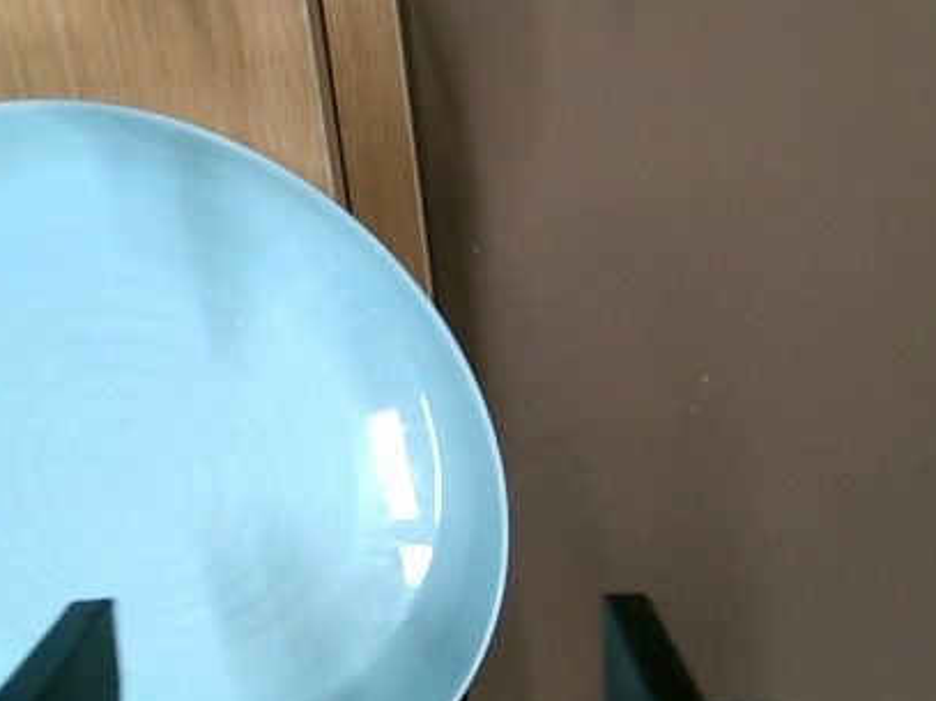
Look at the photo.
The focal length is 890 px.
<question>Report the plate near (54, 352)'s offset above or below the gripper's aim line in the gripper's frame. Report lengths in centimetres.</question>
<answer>4.3 centimeters up</answer>
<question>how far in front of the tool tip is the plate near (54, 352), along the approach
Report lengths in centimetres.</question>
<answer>Roughly 3.7 centimeters</answer>
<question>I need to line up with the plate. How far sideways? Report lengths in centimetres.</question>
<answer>6.9 centimeters left</answer>
